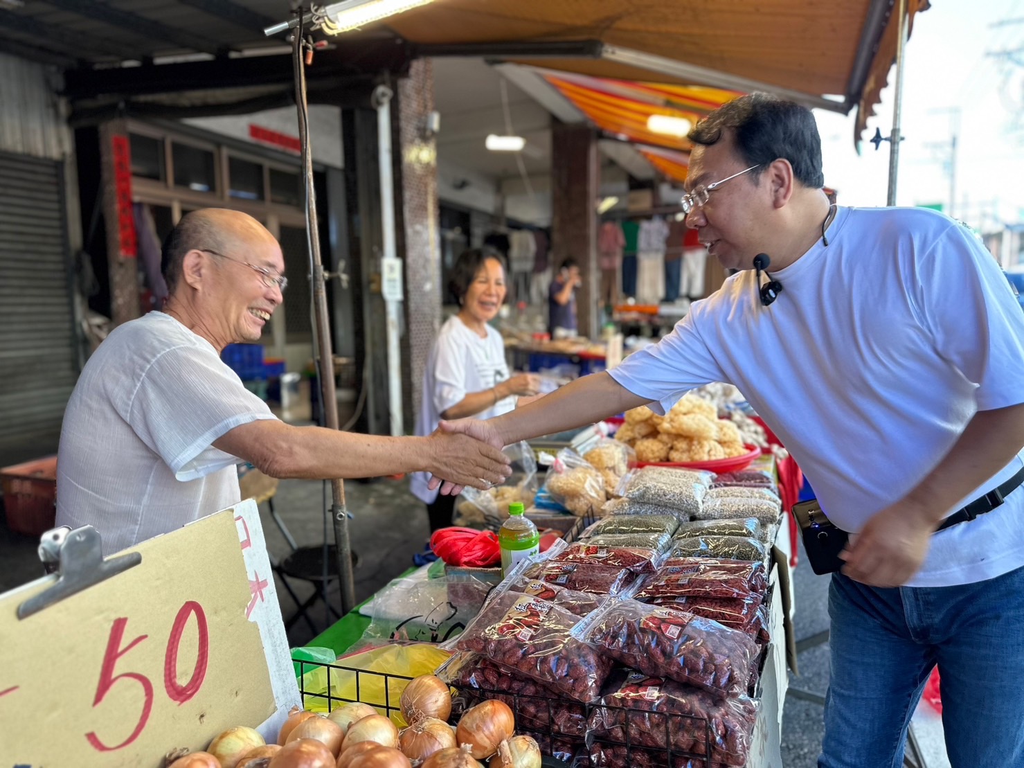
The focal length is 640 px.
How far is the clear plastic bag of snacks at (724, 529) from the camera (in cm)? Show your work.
Edges: (677, 529), (763, 531)
Real span ≈ 24.3 cm
Apparent span = √((763 − 677)² + (531 − 529)²) = 86 px
Depth = focal length × real span ÷ apparent span = 640 × 24.3 ÷ 86 = 180.8 cm
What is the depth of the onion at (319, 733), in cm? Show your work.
Edges: (288, 734), (340, 746)
Real span ≈ 8.4 cm
Apparent span = √((340 − 288)² + (746 − 734)²) = 53 px
Depth = focal length × real span ÷ apparent span = 640 × 8.4 ÷ 53 = 101.4 cm
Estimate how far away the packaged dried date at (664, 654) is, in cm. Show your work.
Edges: (581, 619), (754, 670)
Real span ≈ 33.0 cm
Apparent span = √((754 − 581)² + (670 − 619)²) = 180 px
Depth = focal length × real span ÷ apparent span = 640 × 33.0 ÷ 180 = 117.3 cm
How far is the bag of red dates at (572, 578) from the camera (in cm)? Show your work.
Edges: (525, 571), (631, 582)
Real span ≈ 24.6 cm
Apparent span = √((631 − 525)² + (582 − 571)²) = 107 px
Depth = focal length × real span ÷ apparent span = 640 × 24.6 ÷ 107 = 147.1 cm
